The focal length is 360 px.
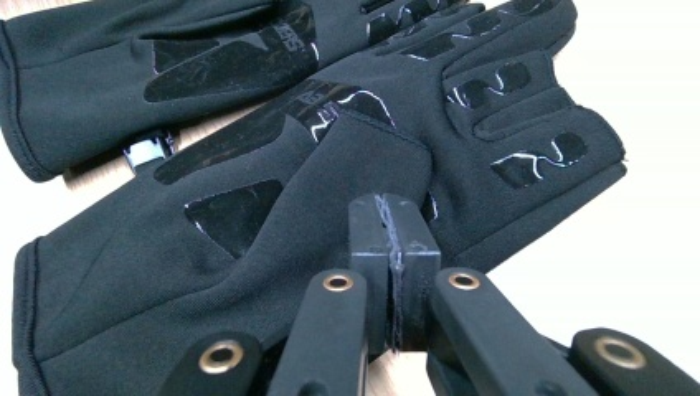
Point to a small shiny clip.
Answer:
(151,150)

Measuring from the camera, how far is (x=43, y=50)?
0.568ft
